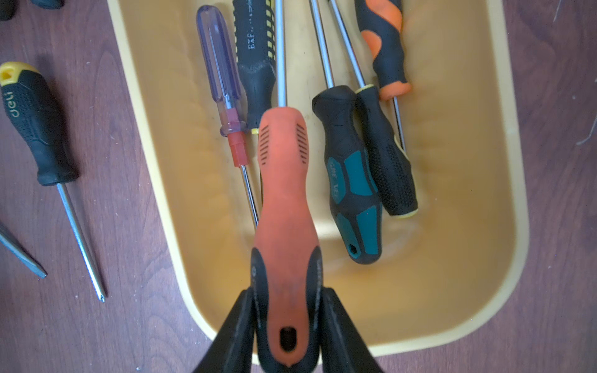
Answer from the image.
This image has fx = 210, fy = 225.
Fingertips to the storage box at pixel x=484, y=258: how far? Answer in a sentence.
From the end effector fingertips to the storage box at pixel x=484, y=258 it is 9.9 centimetres.

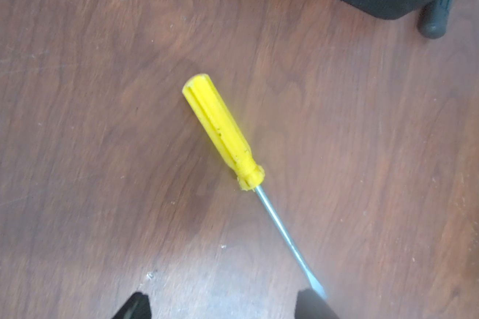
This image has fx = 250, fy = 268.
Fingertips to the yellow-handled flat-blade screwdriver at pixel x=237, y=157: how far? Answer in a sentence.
From the end effector fingertips to the yellow-handled flat-blade screwdriver at pixel x=237, y=157 it is 7.0 centimetres.

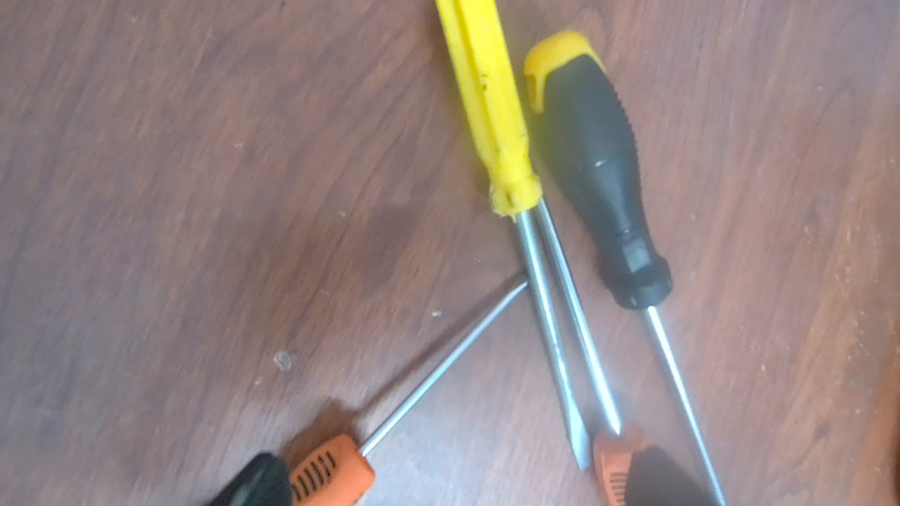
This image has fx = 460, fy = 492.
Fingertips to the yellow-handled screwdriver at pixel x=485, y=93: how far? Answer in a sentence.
From the end effector fingertips to the yellow-handled screwdriver at pixel x=485, y=93 it is 8.7 centimetres.

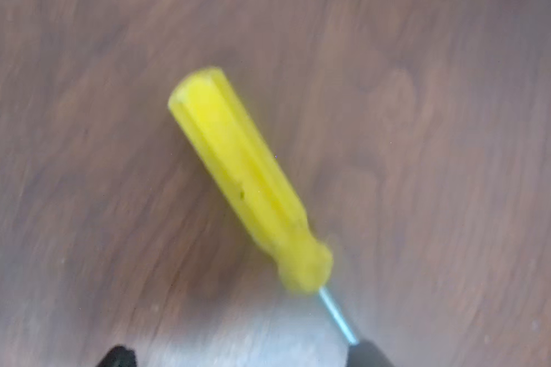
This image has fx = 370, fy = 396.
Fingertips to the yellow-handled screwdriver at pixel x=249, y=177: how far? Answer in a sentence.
From the end effector fingertips to the yellow-handled screwdriver at pixel x=249, y=177 it is 4.2 centimetres.

